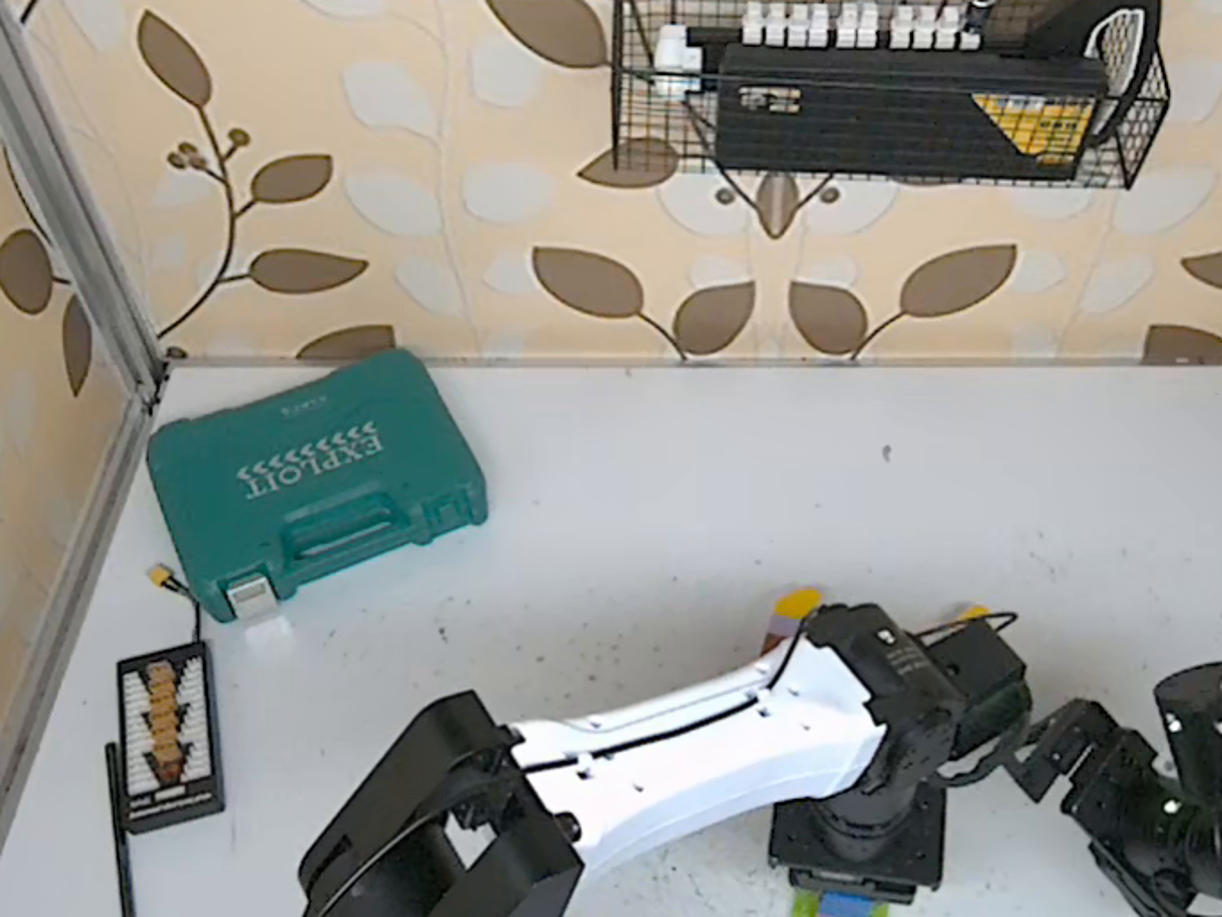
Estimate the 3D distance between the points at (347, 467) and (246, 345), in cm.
24.4
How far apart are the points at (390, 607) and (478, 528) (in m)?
0.10
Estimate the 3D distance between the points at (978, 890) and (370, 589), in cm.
52.8
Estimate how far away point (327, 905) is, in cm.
53.4
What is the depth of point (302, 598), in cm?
106.8
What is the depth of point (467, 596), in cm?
107.2
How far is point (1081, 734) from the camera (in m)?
0.77
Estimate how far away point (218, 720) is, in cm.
100.6
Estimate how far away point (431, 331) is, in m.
1.24
